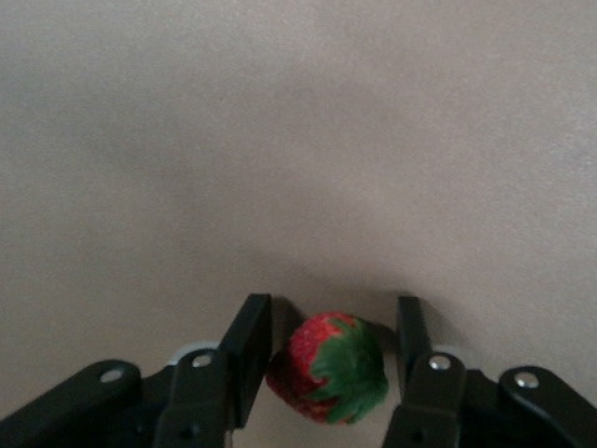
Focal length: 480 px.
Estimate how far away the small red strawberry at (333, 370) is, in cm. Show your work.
Physical size ≈ 3.0 cm
Opposite edges: (295, 332), (370, 408)
Size in the image = √((370 - 295)² + (408 - 332)²) = 107 px
Depth = focal length × physical size / size in the image = 480 × 3.0 / 107 = 13.5 cm
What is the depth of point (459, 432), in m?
0.09
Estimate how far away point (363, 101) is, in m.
0.15
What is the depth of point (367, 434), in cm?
15.4
